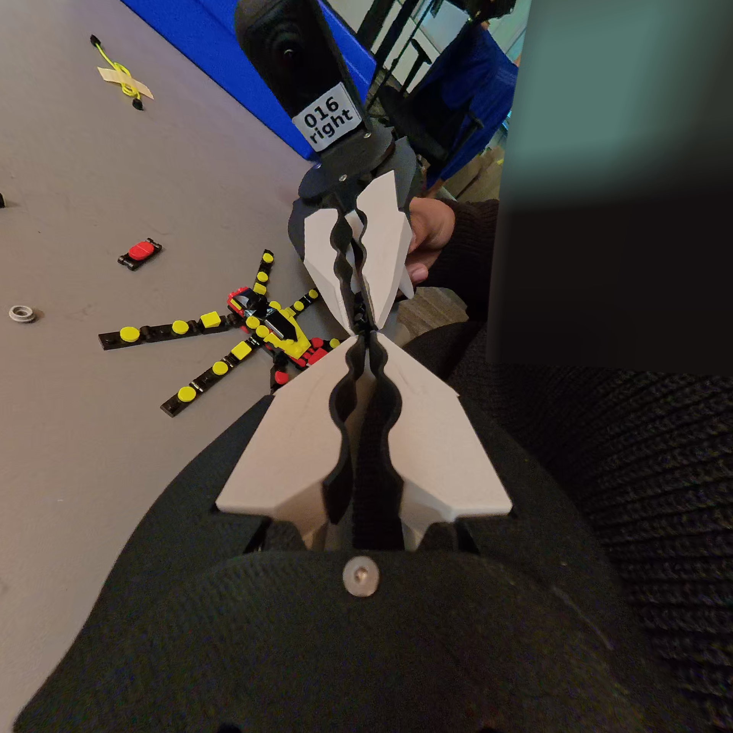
Question: What distance is the point at 108,45 from the camera at? [cm]
Answer: 26.9

Question: Check whether the distance from the camera to the table near 119,178 exceeds 30 cm. Write 1 for yes and 0 for no.
Answer: 0

Question: In this picture, how far from the camera is the lego model near 273,329? [cm]
Answer: 19.9

Question: How much greater is the camera distance to the point at 472,44 than to the point at 7,483? [cm]
Answer: 172.9

Question: Measure the straight-line distance from the lego model near 273,329 to the table near 119,178. [cm]
Answer: 15.0

